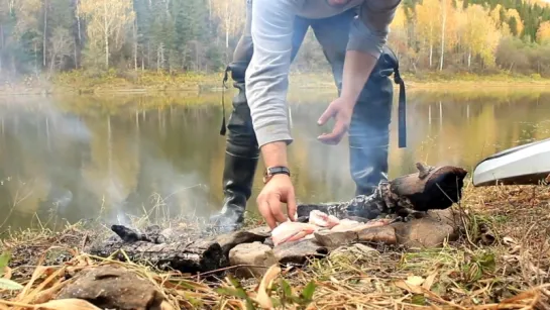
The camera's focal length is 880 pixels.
<question>Can you see whether the rubber boot at column 238, row 157 or the raw fish piece at column 359, row 225 is farther from the camera? Use a full sentence.</question>
<answer>Between the raw fish piece at column 359, row 225 and the rubber boot at column 238, row 157, the one that lies farther from the camera is the rubber boot.</answer>
<question>Find the true width of the burnt log at column 175, row 247. Use a full sentence.</question>
<answer>In reality, the burnt log at column 175, row 247 is 0.11 m wide.</answer>
<question>Along the viewing direction, how far away is the fish fillet at column 292, row 231? Use a full sentence.</question>
<answer>Relative to the camera, the fish fillet at column 292, row 231 sits at a depth of 2.84 m.</answer>
<question>In the real world, how long is the gray rock at column 356, row 236? Use a full sentence.</question>
<answer>The overall length of the gray rock at column 356, row 236 works out to 0.24 m.</answer>
